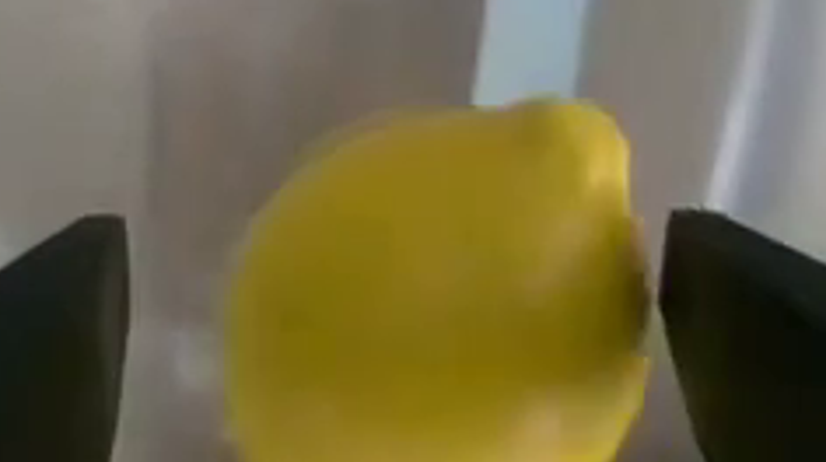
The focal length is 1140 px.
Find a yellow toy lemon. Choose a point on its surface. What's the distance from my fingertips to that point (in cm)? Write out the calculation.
Where the fingertips would meet: at (412, 264), depth ≈ 10.9 cm
Yellow toy lemon: at (439, 302), depth ≈ 10.6 cm
Ahead = object depth − fingertip depth = 10.6 − 10.9 = -0.3 cm
Right of the fingertips ≈ 0.2 cm
Down from the fingertips ≈ 0.3 cm
Straight-line distance = √(ahead² + right² + down²) = √((-0.3)² + 0.2² + 0.3²) = 0.5 cm
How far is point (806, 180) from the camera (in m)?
0.15
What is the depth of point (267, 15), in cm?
14.9
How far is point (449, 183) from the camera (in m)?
0.11
